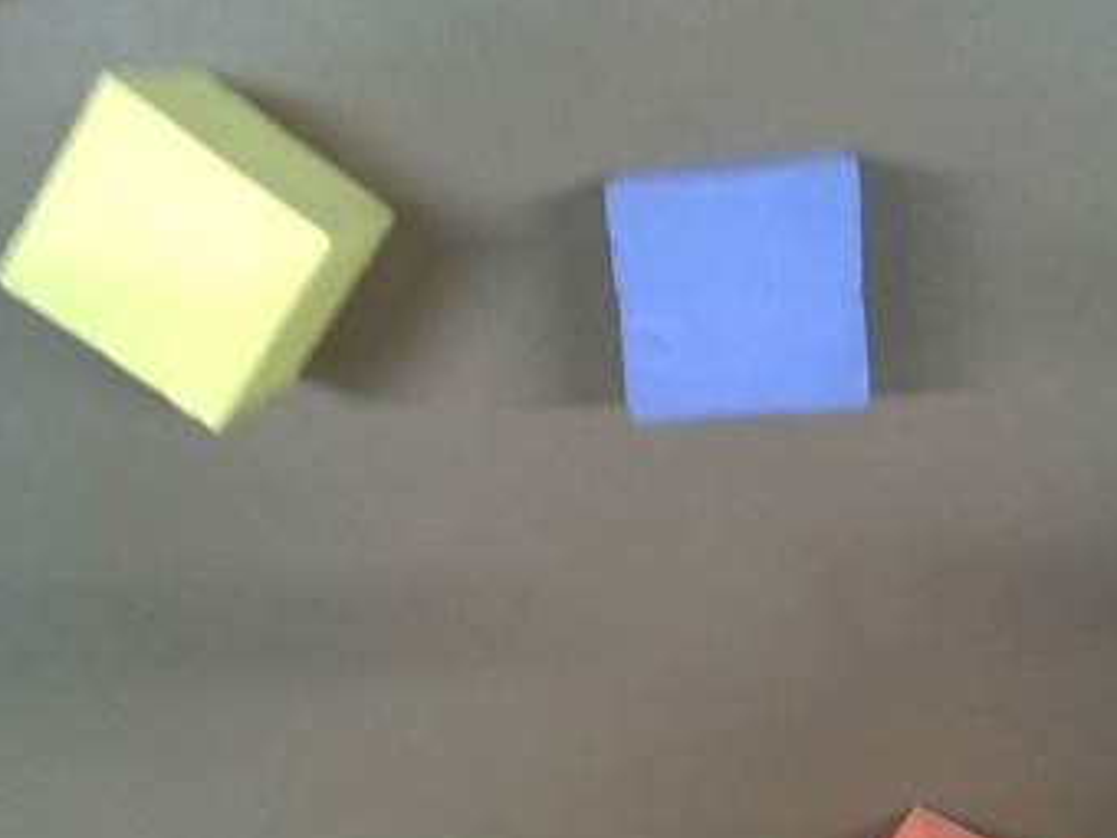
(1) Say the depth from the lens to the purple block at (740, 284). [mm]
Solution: 303 mm
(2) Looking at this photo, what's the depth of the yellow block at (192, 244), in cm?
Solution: 30.4 cm
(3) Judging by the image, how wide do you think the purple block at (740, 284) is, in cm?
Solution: 5.8 cm
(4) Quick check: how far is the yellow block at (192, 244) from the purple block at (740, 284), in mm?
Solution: 132 mm
